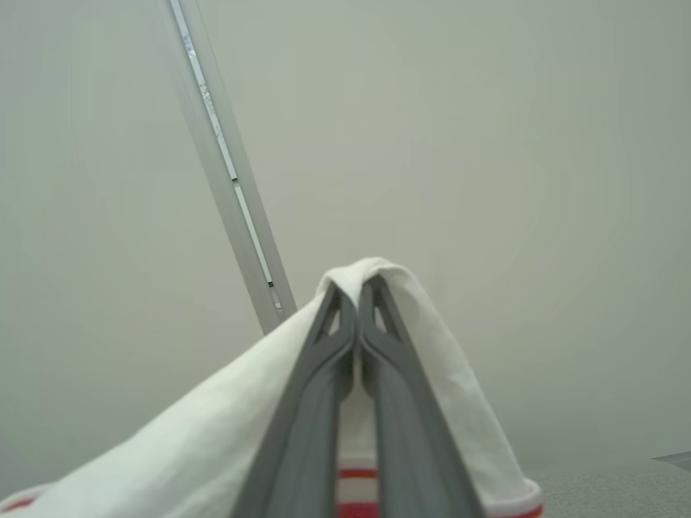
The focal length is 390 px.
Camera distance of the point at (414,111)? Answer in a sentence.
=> The point at (414,111) sits 49.6 cm from the camera.
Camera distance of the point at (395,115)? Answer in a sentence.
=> The point at (395,115) sits 50.0 cm from the camera.
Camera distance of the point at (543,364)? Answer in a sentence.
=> The point at (543,364) sits 57.4 cm from the camera.
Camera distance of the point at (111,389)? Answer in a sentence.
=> The point at (111,389) sits 66.1 cm from the camera.
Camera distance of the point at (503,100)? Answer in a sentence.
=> The point at (503,100) sits 48.3 cm from the camera.
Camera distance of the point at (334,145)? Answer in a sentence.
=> The point at (334,145) sits 51.8 cm from the camera.
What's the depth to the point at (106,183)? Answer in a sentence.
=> The z-distance from the camera to the point at (106,183) is 56.6 cm.
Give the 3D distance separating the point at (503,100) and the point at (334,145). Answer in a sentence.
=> A string stretched from the point at (503,100) to the point at (334,145) would measure 22.1 cm.
